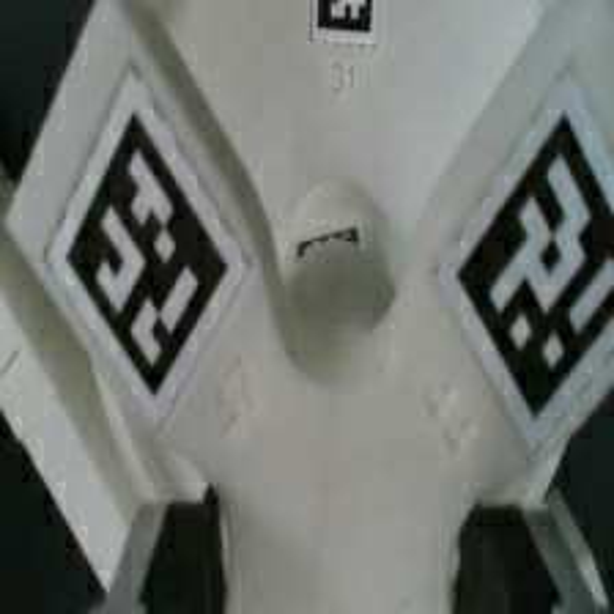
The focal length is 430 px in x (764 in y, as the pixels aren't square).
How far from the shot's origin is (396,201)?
0.18 metres

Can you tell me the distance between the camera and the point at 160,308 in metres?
0.07

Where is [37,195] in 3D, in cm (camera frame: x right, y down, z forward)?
(-4.2, -0.9, 6.6)

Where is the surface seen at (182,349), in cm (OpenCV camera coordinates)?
(-2.2, 0.4, 7.3)

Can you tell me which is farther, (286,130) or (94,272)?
(286,130)

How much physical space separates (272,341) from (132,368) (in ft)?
0.08

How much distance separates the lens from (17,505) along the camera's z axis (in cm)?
21.5

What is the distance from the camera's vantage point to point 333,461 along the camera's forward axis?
0.07 metres

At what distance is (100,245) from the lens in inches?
2.64

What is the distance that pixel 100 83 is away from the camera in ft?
0.21

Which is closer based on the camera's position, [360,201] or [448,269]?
[448,269]

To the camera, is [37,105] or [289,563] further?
[37,105]

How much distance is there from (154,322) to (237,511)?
2.3 cm

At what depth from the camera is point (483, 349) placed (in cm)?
6.6

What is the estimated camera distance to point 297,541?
0.07 meters

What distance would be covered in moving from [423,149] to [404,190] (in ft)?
0.04

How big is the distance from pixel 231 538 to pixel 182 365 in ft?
0.06

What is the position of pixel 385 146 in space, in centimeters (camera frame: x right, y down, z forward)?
(3.0, -3.6, 17.5)

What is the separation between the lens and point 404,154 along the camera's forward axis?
17.6 cm

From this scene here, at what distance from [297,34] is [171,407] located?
11.9 centimetres

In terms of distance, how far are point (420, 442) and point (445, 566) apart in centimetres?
1.4
